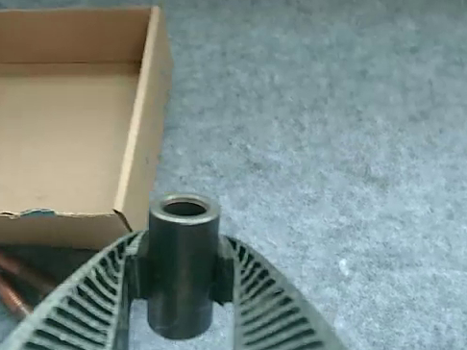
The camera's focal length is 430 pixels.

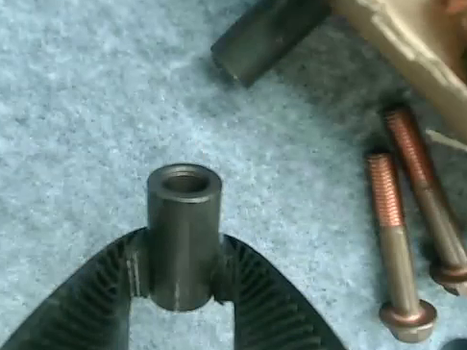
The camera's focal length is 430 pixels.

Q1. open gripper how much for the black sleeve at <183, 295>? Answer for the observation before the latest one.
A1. 1.7 cm.

